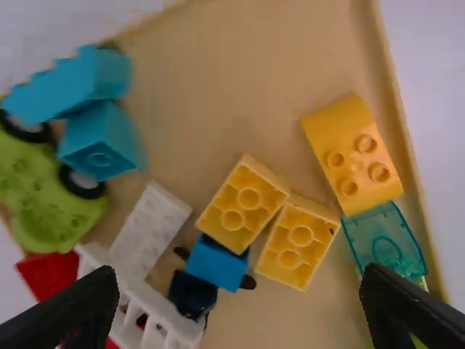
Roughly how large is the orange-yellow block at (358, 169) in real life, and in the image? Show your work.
Real span ≈ 6.0 cm
Endpoints: (330, 105), (375, 206)
Span in pixels = √((375 − 330)² + (206 − 105)²) = 111 px
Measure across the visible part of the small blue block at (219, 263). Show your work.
Real span ≈ 3.3 cm
Endpoints: (191, 254), (246, 272)
Span in pixels = √((246 − 191)² + (272 − 254)²) = 58 px
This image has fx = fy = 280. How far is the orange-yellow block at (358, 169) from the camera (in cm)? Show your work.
Depth = focal length × real span / span in pixels = 280 × 6.0 / 111 = 15.1 cm
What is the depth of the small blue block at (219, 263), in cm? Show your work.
Depth = focal length × real span / span in pixels = 280 × 3.3 / 58 = 15.9 cm
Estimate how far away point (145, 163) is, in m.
0.19
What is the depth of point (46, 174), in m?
0.17
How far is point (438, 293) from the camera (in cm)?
17.1
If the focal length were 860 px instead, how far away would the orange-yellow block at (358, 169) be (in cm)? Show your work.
Depth = focal length × real span / span in pixels = 860 × 6.0 / 111 = 46.5 cm
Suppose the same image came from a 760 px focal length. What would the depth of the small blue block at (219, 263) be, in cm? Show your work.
Depth = focal length × real span / span in pixels = 760 × 3.3 / 58 = 43.2 cm
